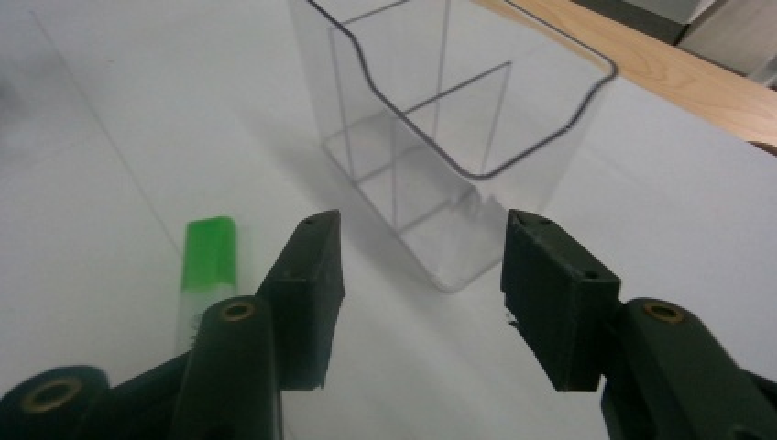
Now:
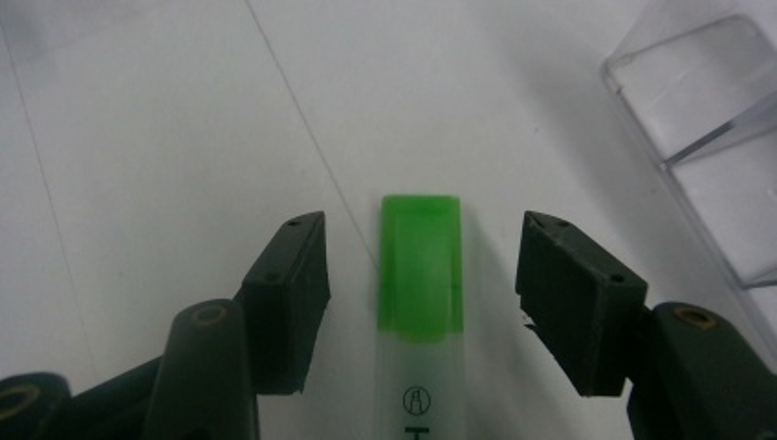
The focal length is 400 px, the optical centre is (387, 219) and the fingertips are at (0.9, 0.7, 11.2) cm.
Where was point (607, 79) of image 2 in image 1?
[324, 150]
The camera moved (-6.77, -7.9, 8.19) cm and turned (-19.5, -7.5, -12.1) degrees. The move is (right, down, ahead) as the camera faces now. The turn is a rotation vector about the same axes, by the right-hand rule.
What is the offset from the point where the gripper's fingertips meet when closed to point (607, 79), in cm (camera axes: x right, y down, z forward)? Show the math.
Same point in image 1: (324, 150)
Lens distortion: small
Corrected for the turn = (324, 150) rotated by (19.5, 7.5, 12.1) degrees = (406, -11)
Parallax in x = 406 - 607 = -201 px
Pixels from centre = 406 - 387 = 19 px
Depth = (focal length · move right - pixels from centre · move ahead) / parallax = (400 · (-6.77) - 19 · 8.19) / (-201) = (-2708 - 155.61) / (-201) = -2863.61 / (-201) = 14.2 cm
Right of the camera = (x - centre x) · depth / focal length = (607 - 387) · 14.2 / 400 = 7.8 cm
Down from the camera = (y - centre y) · depth / focal length = (79 - 219) · 14.2 / 400 = -5.0 cm
Offset = (right, down, depth) - fingertips = (7.8, -5.0, 14.2) - (0.9, 0.7, 11.2) = (6.9, -5.7, 3.0) cm
Between the fingers? no
